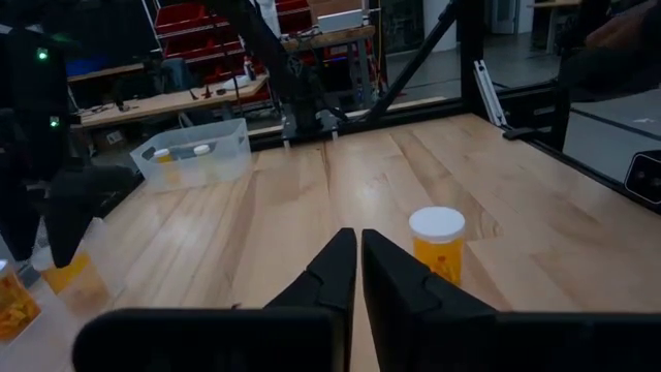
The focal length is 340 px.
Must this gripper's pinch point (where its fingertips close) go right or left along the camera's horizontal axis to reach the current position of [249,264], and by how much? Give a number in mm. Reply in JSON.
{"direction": "left", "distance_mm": 105}

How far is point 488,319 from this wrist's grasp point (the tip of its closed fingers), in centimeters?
7.1

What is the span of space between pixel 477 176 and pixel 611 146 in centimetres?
227.2

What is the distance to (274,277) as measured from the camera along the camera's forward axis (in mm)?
352

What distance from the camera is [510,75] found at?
10.402ft

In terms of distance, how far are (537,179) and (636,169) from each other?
103mm

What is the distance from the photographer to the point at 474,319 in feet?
0.14

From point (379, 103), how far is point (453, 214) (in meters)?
0.49

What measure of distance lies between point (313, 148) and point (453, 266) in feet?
1.54

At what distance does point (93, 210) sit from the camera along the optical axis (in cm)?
32.7

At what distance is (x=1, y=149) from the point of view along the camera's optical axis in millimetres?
284

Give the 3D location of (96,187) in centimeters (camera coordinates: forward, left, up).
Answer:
(28.4, 20.3, 0.2)

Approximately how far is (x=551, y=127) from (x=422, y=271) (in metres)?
0.85

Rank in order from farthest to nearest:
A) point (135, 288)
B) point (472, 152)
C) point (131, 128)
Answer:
point (131, 128)
point (472, 152)
point (135, 288)

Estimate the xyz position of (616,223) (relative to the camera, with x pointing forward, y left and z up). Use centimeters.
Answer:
(34.1, -29.2, -3.6)

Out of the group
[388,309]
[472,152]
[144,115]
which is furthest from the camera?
[144,115]

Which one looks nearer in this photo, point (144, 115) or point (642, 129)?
point (144, 115)

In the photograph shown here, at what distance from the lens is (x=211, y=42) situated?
3287 mm

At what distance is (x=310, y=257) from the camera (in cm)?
37.3

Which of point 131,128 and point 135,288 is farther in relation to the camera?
point 131,128

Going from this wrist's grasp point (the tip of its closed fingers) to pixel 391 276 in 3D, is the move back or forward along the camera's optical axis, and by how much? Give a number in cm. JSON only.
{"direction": "back", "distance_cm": 3.6}

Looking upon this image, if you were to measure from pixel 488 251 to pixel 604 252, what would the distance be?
0.332 feet

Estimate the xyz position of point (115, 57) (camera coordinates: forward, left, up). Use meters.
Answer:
(3.557, 2.345, 1.418)

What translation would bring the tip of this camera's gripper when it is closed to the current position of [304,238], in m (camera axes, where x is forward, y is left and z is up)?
(0.300, 0.046, -0.041)

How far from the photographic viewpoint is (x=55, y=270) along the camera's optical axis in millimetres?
314

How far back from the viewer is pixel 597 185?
406mm

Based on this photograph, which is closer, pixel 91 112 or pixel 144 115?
pixel 144 115
